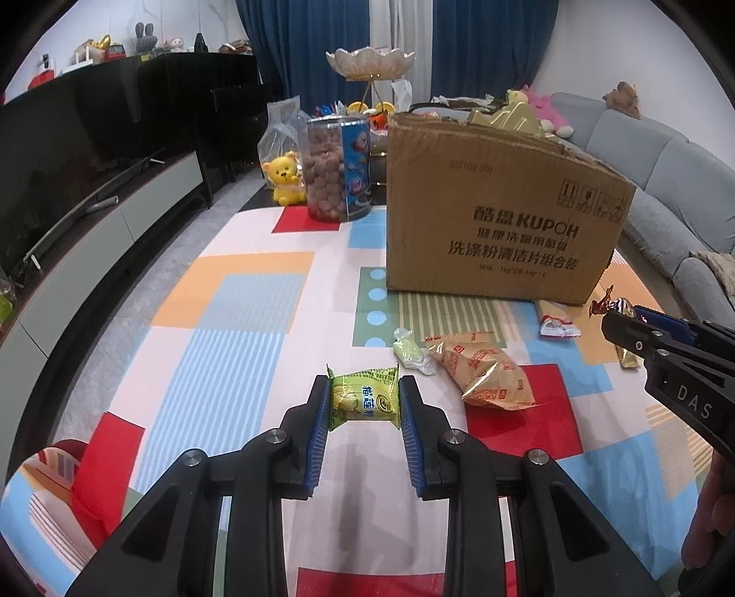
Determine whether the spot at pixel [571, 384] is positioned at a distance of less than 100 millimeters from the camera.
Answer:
No
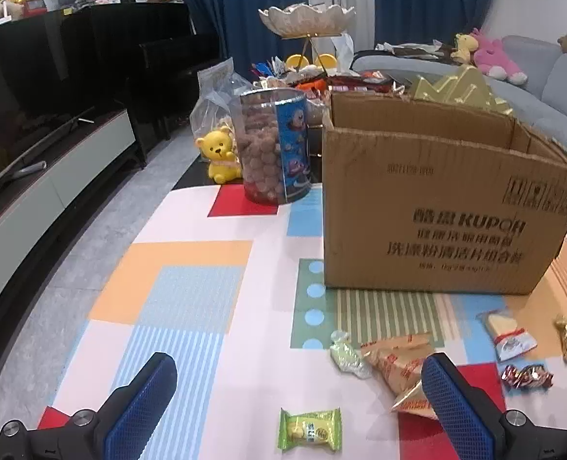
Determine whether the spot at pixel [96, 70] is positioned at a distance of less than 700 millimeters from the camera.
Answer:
No
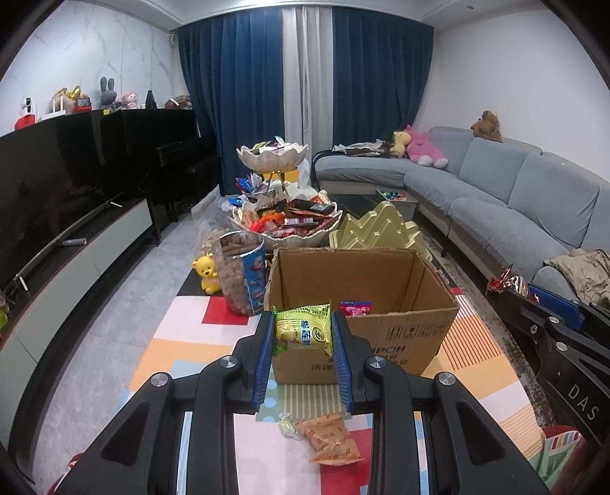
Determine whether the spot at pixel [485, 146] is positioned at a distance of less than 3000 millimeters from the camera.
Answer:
Yes
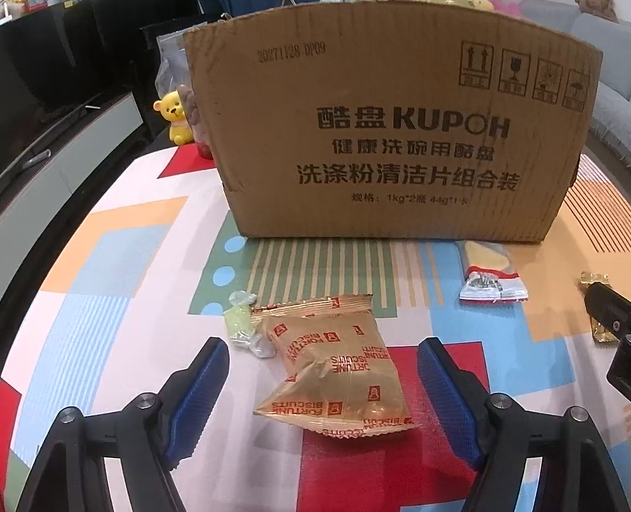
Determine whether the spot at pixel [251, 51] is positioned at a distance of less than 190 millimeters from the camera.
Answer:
Yes
